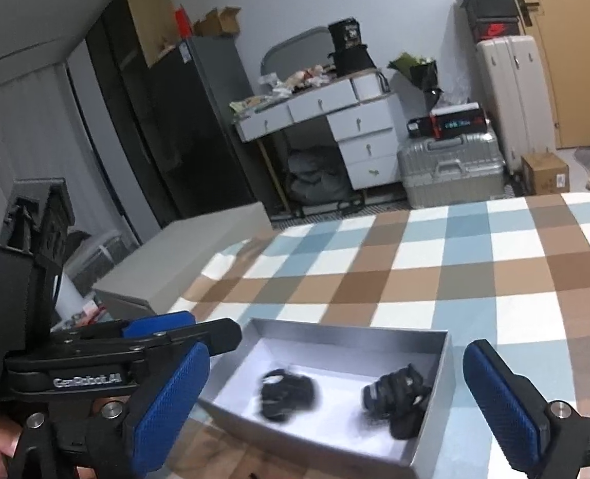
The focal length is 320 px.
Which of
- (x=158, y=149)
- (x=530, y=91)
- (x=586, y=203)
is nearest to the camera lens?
(x=586, y=203)

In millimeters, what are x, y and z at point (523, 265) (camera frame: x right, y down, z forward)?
(247, 27, 278)

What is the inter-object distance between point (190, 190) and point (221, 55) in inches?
42.02

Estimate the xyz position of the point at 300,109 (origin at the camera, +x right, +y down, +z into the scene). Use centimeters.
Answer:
(1.5, -72.6, 166.7)

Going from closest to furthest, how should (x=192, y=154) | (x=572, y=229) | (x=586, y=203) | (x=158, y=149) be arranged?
(x=572, y=229) → (x=586, y=203) → (x=192, y=154) → (x=158, y=149)

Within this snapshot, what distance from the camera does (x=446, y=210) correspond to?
459mm

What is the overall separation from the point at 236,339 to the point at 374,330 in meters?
0.101

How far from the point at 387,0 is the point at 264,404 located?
6.997ft

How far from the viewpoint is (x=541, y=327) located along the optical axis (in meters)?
0.204

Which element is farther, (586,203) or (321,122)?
(321,122)

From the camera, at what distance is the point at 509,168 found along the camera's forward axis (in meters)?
1.267

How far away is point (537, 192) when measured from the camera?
1.038 m

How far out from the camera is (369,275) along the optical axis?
15.35 inches

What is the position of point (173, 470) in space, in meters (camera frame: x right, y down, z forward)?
(-0.124, 0.212, 0.224)

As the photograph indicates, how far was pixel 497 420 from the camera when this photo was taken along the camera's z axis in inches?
2.73

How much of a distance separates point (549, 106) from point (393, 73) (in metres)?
0.964

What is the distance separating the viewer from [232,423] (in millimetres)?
210

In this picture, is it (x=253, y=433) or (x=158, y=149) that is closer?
(x=253, y=433)

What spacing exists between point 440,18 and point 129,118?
251.7cm

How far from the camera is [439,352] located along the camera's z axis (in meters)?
0.193

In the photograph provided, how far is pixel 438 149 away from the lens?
1237mm

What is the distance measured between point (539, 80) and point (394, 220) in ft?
4.177

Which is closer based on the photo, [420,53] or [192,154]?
[420,53]
